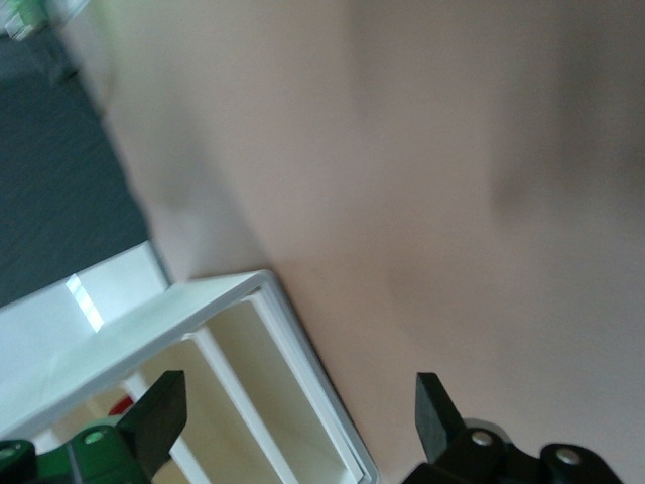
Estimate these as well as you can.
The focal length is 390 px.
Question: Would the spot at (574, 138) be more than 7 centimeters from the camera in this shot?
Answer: yes

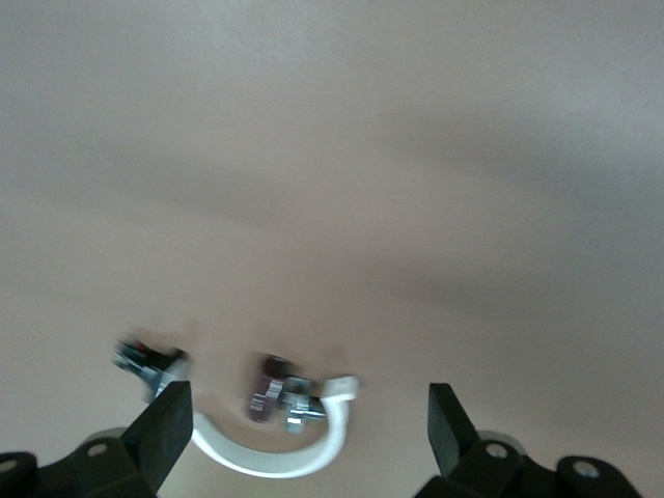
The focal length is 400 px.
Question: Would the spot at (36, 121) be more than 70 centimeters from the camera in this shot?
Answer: no

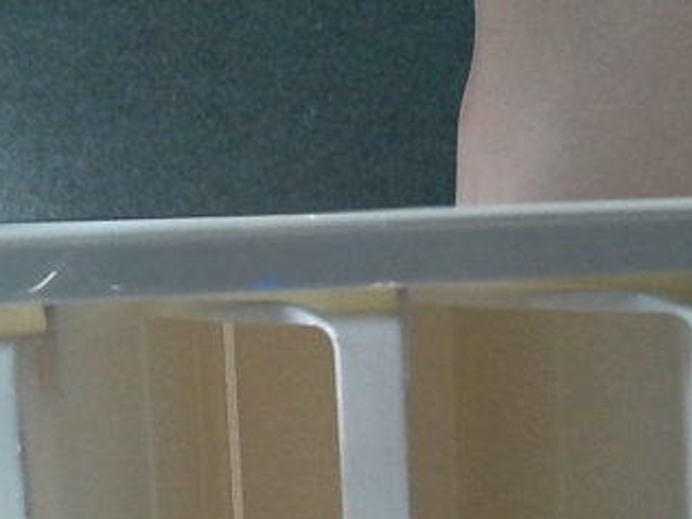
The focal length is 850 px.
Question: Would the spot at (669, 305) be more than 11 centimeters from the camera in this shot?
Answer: yes

